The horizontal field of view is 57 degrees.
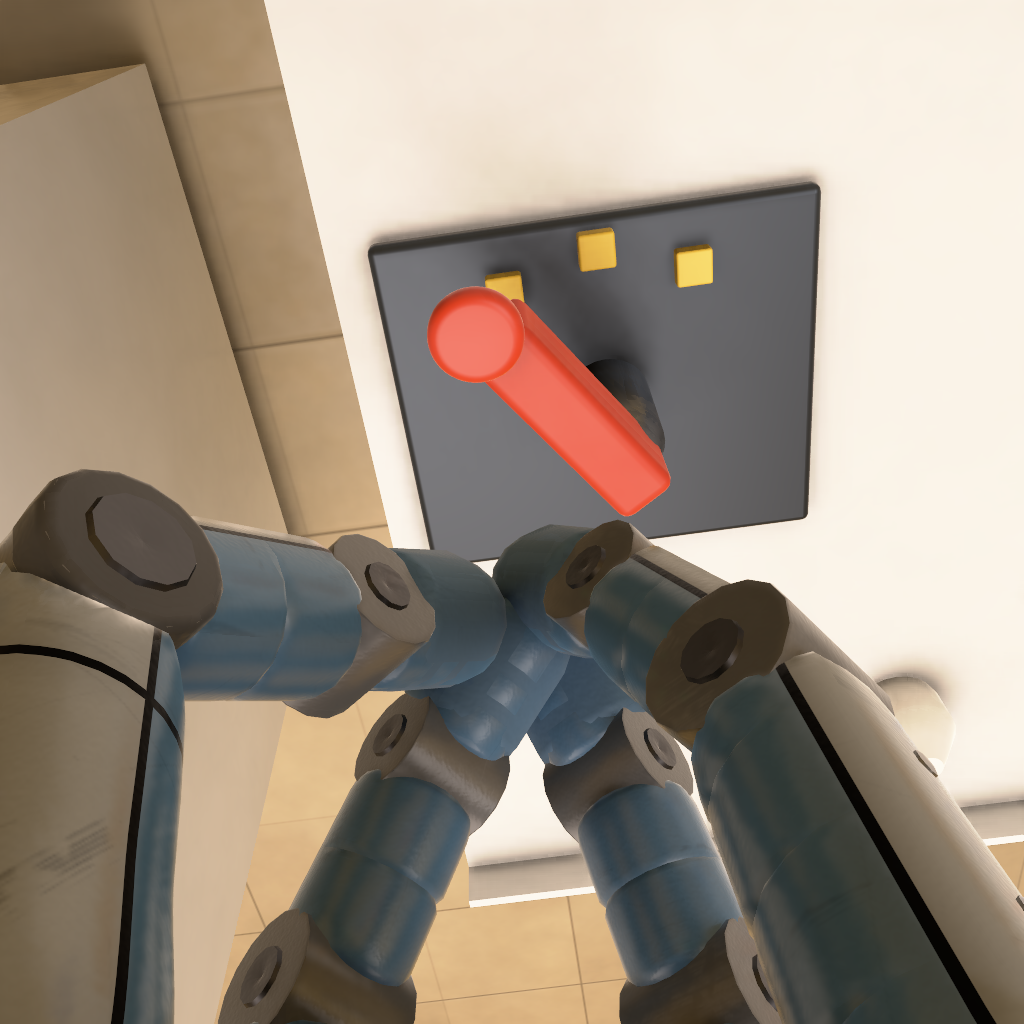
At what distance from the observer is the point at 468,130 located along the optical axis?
0.987 ft

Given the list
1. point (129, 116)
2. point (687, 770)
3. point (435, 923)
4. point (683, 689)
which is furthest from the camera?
point (435, 923)

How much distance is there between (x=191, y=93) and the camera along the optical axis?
109.1 centimetres

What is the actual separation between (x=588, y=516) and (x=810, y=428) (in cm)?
8.9

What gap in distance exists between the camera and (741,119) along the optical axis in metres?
0.303

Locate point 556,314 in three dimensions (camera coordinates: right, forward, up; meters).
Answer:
(0.015, 0.325, 0.068)

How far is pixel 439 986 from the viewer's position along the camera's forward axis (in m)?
2.013

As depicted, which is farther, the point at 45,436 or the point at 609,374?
the point at 45,436

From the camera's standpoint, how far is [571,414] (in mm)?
272

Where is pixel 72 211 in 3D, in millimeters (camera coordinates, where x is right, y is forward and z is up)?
(-373, 807, 255)

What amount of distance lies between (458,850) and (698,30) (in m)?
0.266

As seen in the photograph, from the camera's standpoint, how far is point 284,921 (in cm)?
10.2

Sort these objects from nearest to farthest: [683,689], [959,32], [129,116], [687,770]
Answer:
[683,689] < [687,770] < [959,32] < [129,116]

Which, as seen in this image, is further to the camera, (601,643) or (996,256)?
(996,256)

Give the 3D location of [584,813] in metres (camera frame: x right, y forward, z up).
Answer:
(0.009, 0.115, -0.036)

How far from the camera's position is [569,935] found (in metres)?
1.940

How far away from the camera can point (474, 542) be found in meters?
0.373

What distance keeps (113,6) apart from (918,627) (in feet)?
3.493

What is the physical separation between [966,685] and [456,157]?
0.324m

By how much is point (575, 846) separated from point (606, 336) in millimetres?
275

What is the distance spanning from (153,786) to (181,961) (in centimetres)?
89.3

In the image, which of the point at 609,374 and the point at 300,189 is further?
the point at 300,189

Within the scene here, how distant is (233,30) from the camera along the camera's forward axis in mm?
1059
